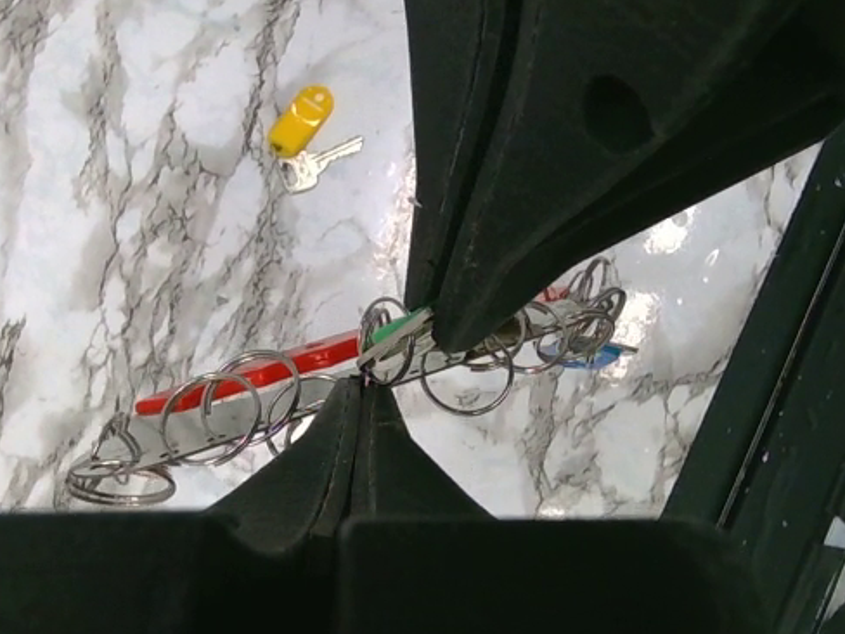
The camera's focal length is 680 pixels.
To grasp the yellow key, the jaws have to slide left.
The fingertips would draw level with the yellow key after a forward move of 25.5 centimetres.
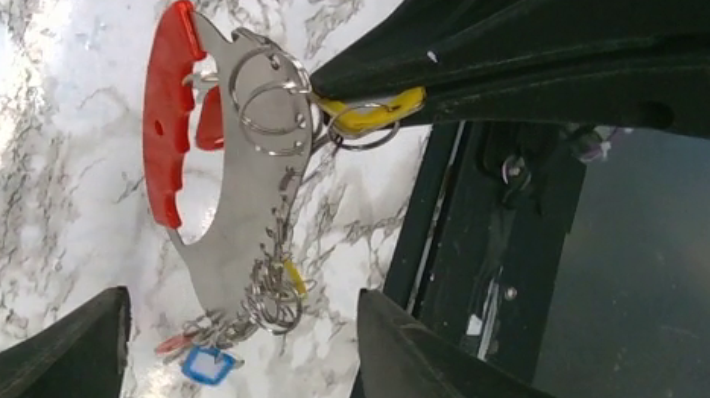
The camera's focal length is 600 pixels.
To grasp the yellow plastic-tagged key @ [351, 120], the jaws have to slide right.
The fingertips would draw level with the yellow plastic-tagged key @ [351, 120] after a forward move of 3.5 centimetres.
